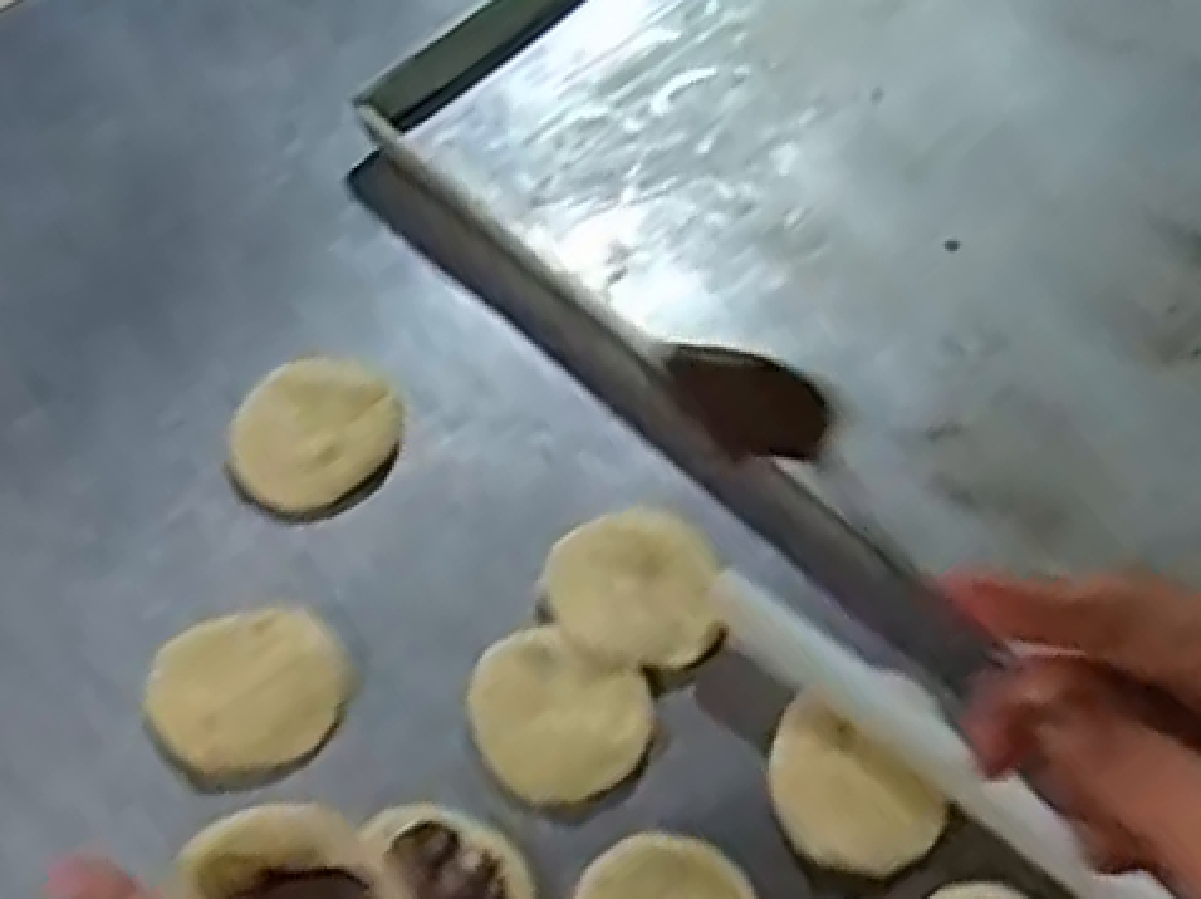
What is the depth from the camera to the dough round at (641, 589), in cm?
63.4
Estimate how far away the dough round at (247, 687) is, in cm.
61.1
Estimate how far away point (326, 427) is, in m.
0.669
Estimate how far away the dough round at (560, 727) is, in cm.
60.9
